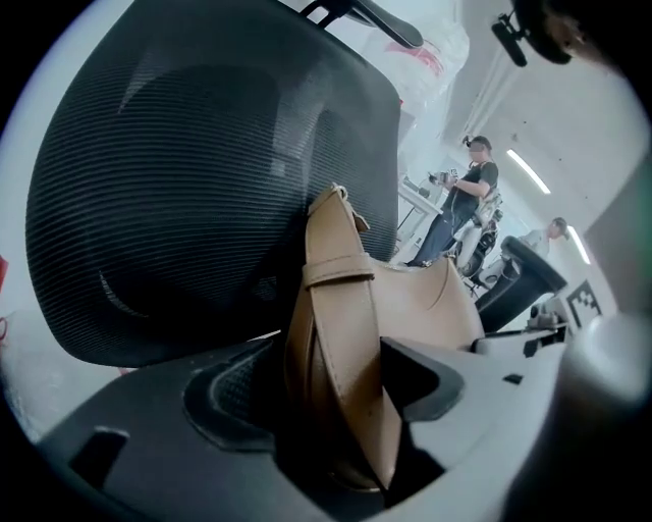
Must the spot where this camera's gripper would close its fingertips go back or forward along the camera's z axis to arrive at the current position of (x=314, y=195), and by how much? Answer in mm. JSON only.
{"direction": "forward", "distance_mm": 41}

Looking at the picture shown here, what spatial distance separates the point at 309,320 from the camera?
0.098 meters

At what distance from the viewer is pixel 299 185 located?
0.453 ft

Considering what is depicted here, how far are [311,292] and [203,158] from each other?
12.5 centimetres

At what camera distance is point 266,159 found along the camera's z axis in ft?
0.370

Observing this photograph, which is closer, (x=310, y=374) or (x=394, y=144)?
(x=310, y=374)

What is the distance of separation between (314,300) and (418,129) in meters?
0.547

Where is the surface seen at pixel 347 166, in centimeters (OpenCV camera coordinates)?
(2.7, -12.3, 17.9)

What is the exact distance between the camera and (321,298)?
0.100m

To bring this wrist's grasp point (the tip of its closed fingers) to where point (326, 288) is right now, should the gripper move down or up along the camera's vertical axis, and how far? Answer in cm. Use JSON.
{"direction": "up", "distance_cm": 3.6}

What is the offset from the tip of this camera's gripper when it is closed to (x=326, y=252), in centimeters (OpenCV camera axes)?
(-0.8, -6.1, 0.1)

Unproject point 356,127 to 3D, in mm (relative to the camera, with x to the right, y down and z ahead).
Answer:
(43, -199, 183)

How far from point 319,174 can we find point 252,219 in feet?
0.288

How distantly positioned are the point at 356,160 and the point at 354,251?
15.7cm

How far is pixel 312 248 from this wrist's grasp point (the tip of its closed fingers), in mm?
67

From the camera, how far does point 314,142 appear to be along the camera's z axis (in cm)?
14.2

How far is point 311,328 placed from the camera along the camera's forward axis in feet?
0.315

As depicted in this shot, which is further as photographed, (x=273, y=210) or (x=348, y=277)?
(x=273, y=210)

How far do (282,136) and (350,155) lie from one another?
0.327 ft

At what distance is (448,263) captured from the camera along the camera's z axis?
0.209 m

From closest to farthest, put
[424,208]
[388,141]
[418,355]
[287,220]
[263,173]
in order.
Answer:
[418,355] < [263,173] < [287,220] < [388,141] < [424,208]

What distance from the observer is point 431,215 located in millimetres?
1141

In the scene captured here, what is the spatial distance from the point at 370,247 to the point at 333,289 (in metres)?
0.142

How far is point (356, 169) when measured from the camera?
0.621 ft

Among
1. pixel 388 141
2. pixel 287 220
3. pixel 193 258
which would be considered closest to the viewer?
pixel 193 258

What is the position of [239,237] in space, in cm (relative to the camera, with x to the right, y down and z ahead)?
(-6.9, -2.0, 11.2)

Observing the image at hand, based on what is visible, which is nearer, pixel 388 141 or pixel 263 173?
pixel 263 173
